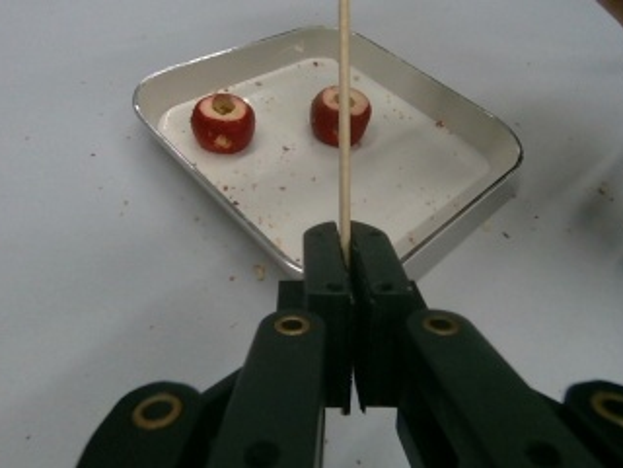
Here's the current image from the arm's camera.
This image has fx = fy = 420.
Which of the small metal tray and the fruit at [220, 119] is at the greater distance from the camera? Answer: the small metal tray
How wide must the gripper open to fit around the fruit at [220, 119]? [centimeters] Answer: 2.8 centimetres
Taking depth into account, what's the distance between the fruit at [220, 119] and the small metal tray at [437, 155]? [centimeters] Answer: 11.2 centimetres
